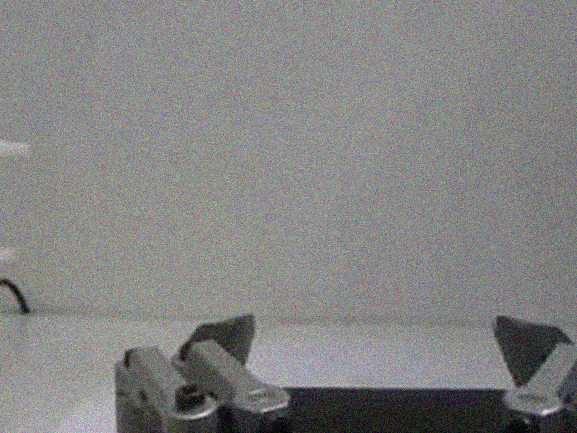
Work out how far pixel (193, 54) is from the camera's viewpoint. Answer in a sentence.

Seen from the camera, pixel (193, 54) lies at a depth of 0.663 metres.

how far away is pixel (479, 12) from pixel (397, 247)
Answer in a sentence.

distance from pixel (397, 247) to pixel (479, 12) is roughly 0.255 metres

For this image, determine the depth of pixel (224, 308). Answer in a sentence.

Judging by eye, pixel (224, 308) is 0.694 metres from the camera.

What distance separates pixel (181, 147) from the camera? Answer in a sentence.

Relative to the camera, pixel (181, 147) sits at a depth of 0.679 metres.

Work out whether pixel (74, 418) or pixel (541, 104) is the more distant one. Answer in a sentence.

When pixel (74, 418) and pixel (541, 104) are compared by camera distance, the farther is pixel (541, 104).

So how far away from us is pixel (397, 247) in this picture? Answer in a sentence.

Measured from the camera, pixel (397, 247) is 0.658 metres away.

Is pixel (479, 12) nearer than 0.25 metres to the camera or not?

No.

